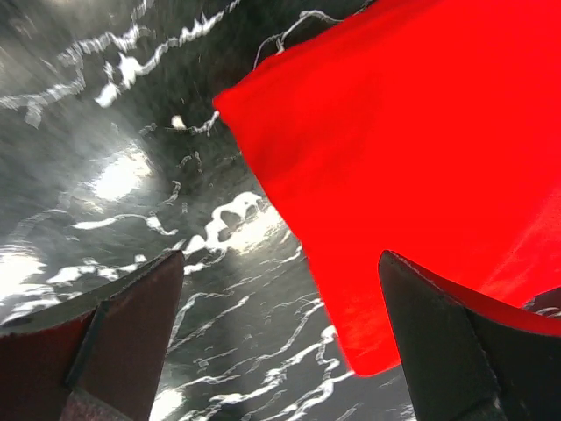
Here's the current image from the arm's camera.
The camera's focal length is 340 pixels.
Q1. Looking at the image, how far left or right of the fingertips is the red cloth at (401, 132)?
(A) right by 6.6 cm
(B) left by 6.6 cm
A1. (A)

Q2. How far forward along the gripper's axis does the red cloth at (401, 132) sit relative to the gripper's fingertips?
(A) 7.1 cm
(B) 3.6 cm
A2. (A)

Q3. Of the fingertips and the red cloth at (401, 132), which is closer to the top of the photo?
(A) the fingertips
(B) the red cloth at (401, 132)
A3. (B)

